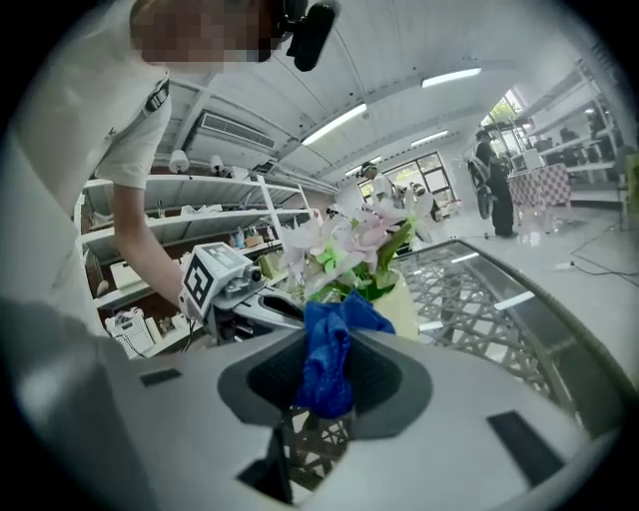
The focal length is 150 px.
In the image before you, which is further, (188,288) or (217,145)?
(217,145)

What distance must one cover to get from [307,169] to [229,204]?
269.5 centimetres

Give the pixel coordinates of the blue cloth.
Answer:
(324, 374)

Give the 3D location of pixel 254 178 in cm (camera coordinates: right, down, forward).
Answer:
(-137.6, -145.2, 263.9)

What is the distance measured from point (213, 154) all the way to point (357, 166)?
152.07 inches

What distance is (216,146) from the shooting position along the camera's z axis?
5.170 feet

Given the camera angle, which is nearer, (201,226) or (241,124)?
(201,226)

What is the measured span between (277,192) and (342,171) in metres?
2.85

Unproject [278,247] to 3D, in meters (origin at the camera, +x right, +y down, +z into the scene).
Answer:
(-0.622, -0.070, 1.980)

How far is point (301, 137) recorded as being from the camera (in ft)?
8.34

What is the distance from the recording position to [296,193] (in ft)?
9.00

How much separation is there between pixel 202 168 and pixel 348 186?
14.437ft

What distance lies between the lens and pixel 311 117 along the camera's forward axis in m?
2.10

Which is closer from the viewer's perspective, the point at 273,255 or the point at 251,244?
the point at 251,244

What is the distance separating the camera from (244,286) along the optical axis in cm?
18.8

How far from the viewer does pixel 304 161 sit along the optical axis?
137.40 inches

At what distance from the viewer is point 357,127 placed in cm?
273.1

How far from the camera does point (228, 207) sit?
2.03m
